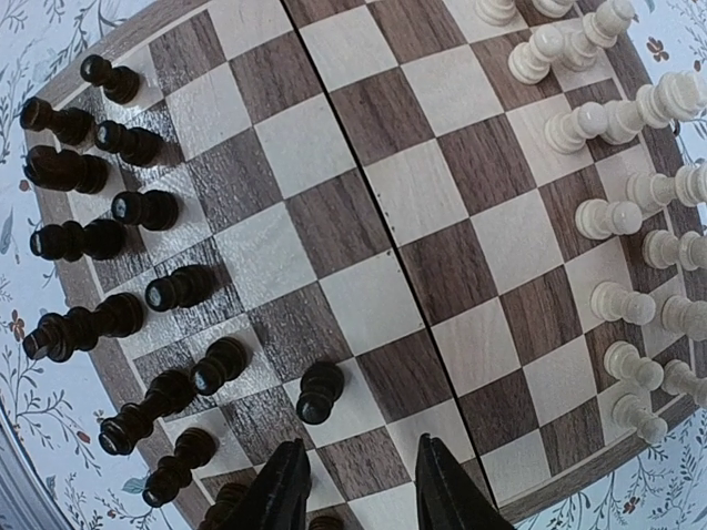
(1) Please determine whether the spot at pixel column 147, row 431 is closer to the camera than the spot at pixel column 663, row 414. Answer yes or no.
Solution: yes
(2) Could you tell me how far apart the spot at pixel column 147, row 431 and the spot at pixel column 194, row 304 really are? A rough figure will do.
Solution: 2 inches
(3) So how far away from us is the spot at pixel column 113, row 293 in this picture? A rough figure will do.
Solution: 5 inches
